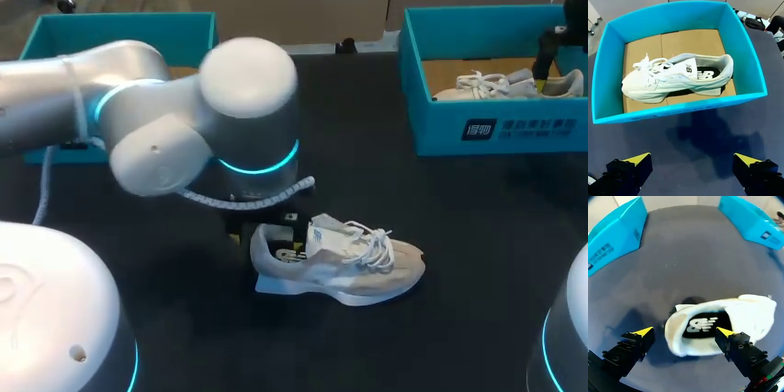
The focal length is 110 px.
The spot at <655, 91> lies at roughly 25.7 cm from the camera.
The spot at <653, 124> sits 31.6 cm from the camera.
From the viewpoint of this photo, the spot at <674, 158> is 29.8 cm away.
